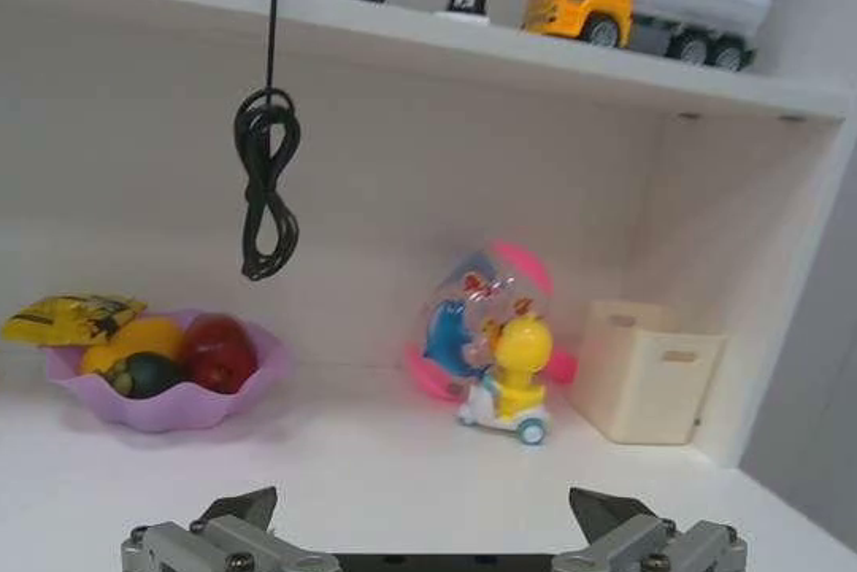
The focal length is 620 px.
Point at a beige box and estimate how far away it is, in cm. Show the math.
Pixel: (661, 393)
Edges: (578, 353), (705, 399)
Size in the image = sqrt((705 - 578)**2 + (399 - 353)**2) = 135 px
Physical size ~ 13.5 cm
Distance = focal length * physical size / size in the image = 620 * 13.5 / 135 = 62.0 cm
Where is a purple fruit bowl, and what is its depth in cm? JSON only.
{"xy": [165, 377], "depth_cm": 51.4}
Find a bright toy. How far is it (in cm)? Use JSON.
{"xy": [502, 353], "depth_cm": 57.5}
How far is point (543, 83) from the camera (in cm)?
52.4
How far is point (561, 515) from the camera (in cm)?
48.8
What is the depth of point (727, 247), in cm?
59.3
